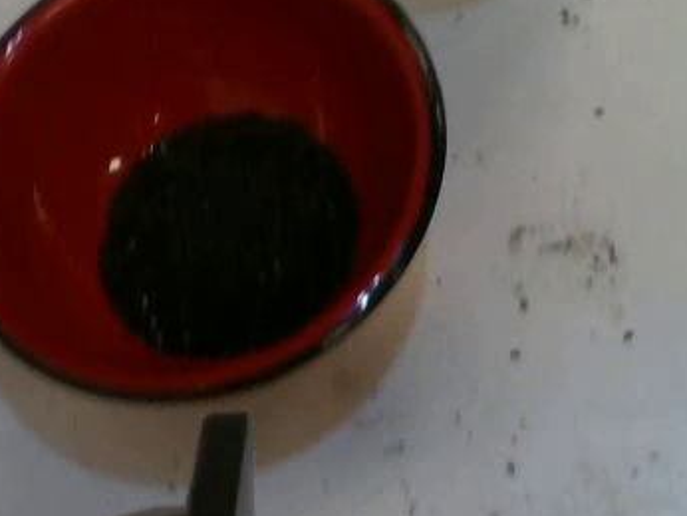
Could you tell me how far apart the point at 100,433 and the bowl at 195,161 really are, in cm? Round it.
That's roughly 10 cm.

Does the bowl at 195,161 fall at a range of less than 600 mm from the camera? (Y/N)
Y.

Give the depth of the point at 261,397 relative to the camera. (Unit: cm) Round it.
Maybe 39 cm.

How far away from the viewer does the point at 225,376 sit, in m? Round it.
The camera is 0.33 m from the point at 225,376.

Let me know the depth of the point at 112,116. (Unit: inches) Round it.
Estimated at 16 in.

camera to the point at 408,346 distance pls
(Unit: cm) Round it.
About 39 cm.

